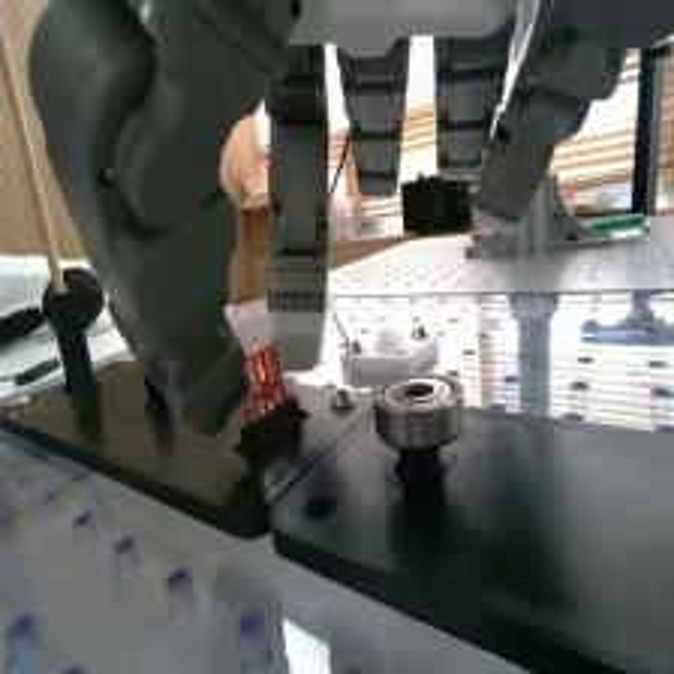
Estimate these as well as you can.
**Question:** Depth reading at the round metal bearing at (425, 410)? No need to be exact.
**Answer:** 10 centimetres.

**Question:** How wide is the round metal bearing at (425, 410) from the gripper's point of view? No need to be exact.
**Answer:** 2 centimetres.

